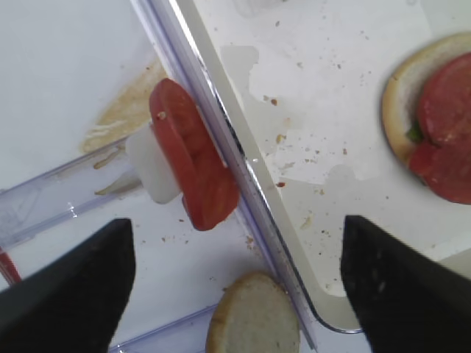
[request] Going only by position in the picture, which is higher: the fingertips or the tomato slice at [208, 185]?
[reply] the tomato slice at [208, 185]
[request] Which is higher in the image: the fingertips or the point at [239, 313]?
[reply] the fingertips
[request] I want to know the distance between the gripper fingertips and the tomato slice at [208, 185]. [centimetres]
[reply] 7.7
